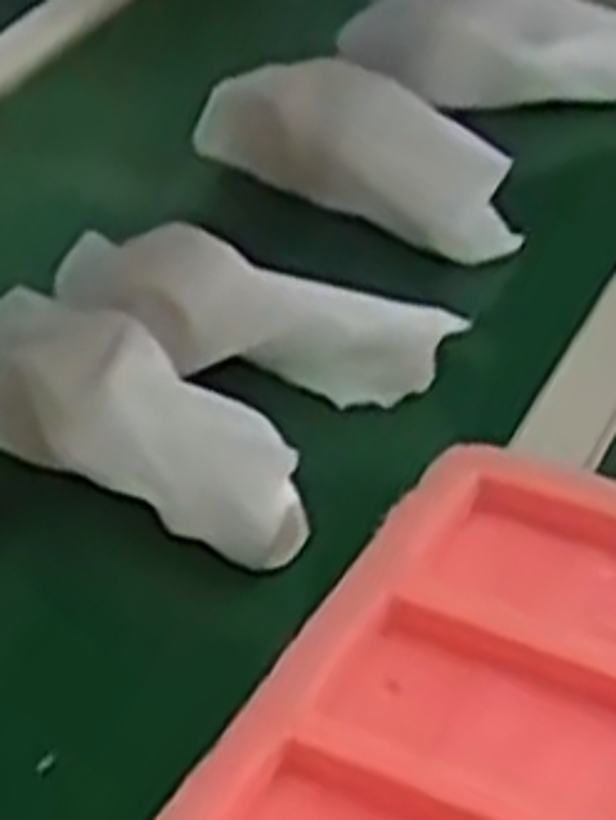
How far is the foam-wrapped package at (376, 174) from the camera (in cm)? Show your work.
Edges: (204, 105), (521, 242)
Physical size ≈ 18.6 cm
Apparent size = √((521 − 204)² + (242 − 105)²) = 345 px
Focal length ≈ 1630 px
Distance = focal length × physical size ÷ apparent size = 1630 × 18.6 ÷ 345 = 87.9 cm
